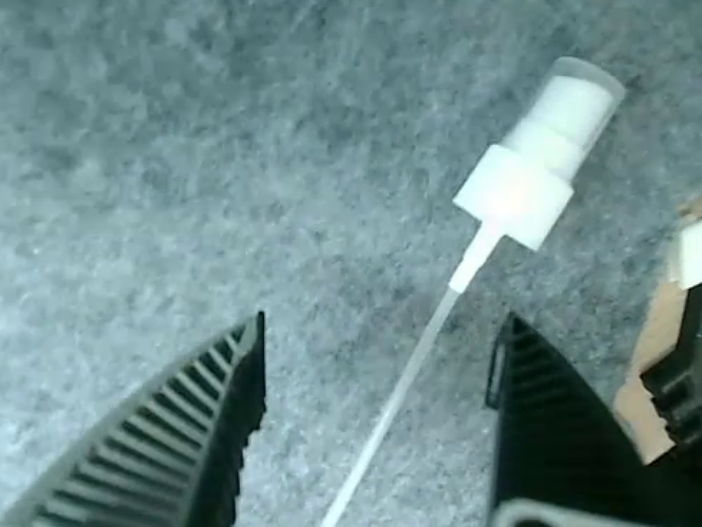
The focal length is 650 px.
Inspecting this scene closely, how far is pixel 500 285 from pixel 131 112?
106mm

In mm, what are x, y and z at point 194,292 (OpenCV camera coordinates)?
(-37, 7, 152)

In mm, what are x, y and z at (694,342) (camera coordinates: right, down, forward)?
(107, 24, 206)

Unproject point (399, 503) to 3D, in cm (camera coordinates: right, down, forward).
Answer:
(1.5, 7.3, 20.1)

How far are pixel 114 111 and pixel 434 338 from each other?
3.98 inches

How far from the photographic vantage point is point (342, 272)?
0.163m

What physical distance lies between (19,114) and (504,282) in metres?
0.125

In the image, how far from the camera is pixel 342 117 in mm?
147

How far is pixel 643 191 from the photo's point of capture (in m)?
0.183

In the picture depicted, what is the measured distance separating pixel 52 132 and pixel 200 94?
31mm

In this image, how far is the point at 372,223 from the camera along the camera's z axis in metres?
0.160

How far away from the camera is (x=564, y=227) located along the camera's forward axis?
17.9cm

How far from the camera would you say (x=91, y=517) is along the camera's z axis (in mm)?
80

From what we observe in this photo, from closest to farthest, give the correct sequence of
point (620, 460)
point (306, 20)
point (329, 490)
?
point (620, 460) → point (306, 20) → point (329, 490)

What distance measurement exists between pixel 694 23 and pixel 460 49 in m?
0.066

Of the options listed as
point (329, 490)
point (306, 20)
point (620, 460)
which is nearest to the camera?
point (620, 460)

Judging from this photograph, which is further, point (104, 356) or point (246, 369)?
point (104, 356)

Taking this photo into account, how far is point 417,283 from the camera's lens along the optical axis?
0.562 feet

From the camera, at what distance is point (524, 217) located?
15.5 cm

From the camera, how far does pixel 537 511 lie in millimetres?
78

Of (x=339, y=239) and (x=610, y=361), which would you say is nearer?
(x=339, y=239)

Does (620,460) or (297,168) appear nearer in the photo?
(620,460)

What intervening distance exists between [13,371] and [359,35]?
0.108 m
